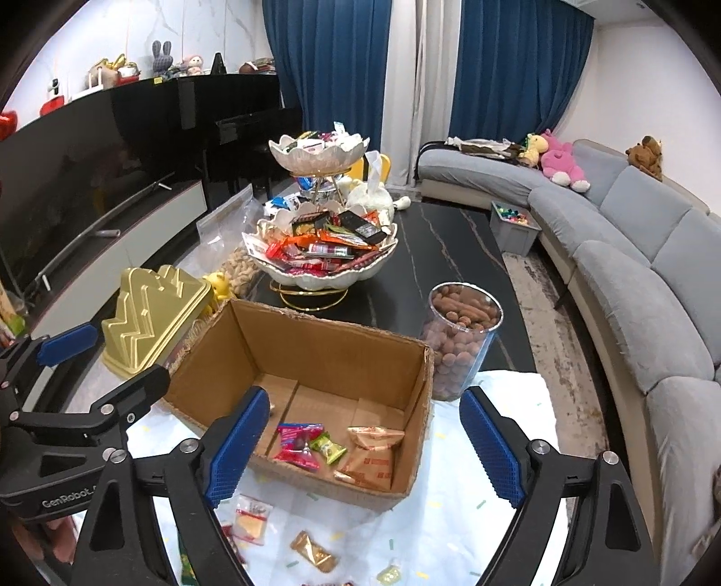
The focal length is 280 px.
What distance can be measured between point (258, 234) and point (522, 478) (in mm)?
556

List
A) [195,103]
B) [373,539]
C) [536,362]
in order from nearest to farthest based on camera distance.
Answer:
[373,539] → [536,362] → [195,103]

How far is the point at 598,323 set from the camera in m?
0.779

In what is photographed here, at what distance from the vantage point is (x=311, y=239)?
46.9 cm

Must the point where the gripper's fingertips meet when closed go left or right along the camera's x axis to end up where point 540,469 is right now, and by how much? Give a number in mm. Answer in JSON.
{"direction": "right", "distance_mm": 50}

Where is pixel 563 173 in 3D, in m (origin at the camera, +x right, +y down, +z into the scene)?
(1.454, -0.998, 1.461)

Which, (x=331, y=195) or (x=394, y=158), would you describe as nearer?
(x=331, y=195)

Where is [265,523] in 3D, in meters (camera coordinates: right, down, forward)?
(-0.117, 0.250, 0.240)

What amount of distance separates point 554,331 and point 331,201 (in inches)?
42.75

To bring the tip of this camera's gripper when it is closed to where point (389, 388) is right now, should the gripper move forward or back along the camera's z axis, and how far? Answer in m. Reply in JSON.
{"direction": "forward", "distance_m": 0.200}

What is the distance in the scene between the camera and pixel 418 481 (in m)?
0.293

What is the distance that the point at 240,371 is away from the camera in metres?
0.344

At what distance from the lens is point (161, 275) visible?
1.116 feet

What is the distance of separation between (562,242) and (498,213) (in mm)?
478

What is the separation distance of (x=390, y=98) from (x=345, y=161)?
207.6cm

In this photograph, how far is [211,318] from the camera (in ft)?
0.898

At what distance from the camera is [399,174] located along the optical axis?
2.292 meters

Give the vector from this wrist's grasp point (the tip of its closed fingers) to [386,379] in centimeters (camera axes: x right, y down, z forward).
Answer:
(2.4, 4.4, 18.6)

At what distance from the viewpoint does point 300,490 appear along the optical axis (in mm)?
279

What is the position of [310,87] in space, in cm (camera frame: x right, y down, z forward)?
(-48.9, -200.0, 186.5)

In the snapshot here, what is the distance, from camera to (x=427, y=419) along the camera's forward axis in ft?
0.663

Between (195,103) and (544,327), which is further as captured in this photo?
(195,103)

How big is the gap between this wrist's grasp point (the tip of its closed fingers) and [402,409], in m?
0.251

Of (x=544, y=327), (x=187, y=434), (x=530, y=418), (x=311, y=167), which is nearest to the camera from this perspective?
(x=187, y=434)

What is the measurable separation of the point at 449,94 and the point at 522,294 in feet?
6.160

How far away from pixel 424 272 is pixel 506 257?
1.127 meters
